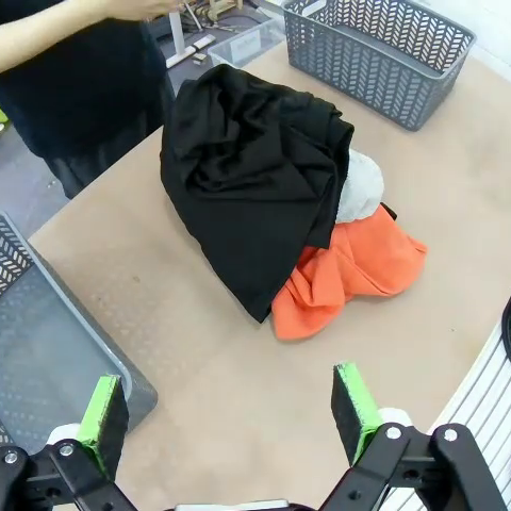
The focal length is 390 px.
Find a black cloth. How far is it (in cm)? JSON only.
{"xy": [253, 157], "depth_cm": 37.7}
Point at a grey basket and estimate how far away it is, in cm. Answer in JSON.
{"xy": [10, 356], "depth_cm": 47.2}
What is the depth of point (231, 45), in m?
1.906
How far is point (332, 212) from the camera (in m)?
0.366
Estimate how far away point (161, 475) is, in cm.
39.6
